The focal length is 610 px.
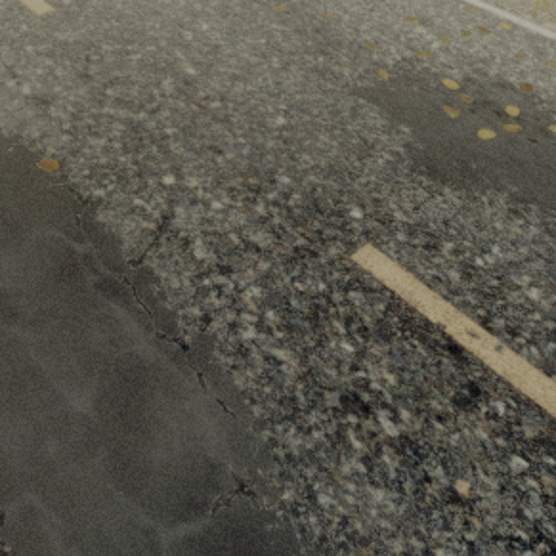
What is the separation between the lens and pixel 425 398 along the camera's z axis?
3.31 meters

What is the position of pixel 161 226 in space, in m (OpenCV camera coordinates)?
(-0.72, -0.32, 3.66)

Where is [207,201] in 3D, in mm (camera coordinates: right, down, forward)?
(-457, -490, 3838)

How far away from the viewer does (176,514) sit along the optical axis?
279cm

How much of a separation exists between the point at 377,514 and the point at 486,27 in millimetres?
4670

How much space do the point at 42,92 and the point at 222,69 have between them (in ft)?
4.74

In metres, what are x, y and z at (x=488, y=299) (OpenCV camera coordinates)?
(1.12, 0.07, 3.74)

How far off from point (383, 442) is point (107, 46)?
357 centimetres

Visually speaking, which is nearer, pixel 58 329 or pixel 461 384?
pixel 58 329

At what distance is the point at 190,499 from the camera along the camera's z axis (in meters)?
2.83

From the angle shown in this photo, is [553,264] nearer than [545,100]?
Yes

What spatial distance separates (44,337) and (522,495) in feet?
7.54

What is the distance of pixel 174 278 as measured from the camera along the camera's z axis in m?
3.47

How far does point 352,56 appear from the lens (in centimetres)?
512

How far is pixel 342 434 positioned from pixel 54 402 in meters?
1.36

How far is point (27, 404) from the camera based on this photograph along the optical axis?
2931 millimetres

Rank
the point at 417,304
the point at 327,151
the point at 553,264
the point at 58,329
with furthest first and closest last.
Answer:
the point at 327,151, the point at 553,264, the point at 417,304, the point at 58,329

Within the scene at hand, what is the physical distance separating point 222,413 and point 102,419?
568mm

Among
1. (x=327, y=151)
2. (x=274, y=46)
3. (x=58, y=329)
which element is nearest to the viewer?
(x=58, y=329)

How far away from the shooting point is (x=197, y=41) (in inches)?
194

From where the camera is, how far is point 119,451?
2888mm

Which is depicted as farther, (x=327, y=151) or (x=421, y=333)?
(x=327, y=151)

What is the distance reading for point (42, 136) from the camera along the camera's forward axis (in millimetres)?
3965
